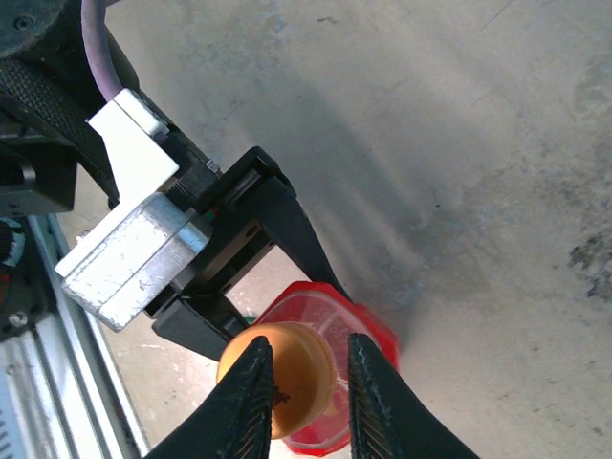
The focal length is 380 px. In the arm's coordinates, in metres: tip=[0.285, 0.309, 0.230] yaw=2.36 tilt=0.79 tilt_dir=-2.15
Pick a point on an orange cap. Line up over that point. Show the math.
Orange cap: pixel (302, 358)
Going straight down, the gripper lands at: (314, 354)
Offset right in the picture ~ -0.003 m
Offset up in the picture ~ -0.001 m
Picture right, in the arm's axes = (cos(yaw), sin(yaw)) = (cos(2.36), sin(2.36)) = (-0.710, 0.704)
Picture up, in the arm's axes = (-sin(yaw), cos(yaw)) = (-0.704, -0.710)
Move = offset right * picture right + offset up * picture up = -0.003 * (-0.710, 0.704) + (-0.001) * (-0.704, -0.710) = (0.003, -0.001) m
Target = tip + move = (0.285, 0.309) + (0.003, -0.001) = (0.288, 0.308) m
Length of the move = sqrt(0.003**2 + (-0.001)**2) = 0.003 m
Lined up before moving (within 0.02 m)? 0.003 < 0.02, so yes
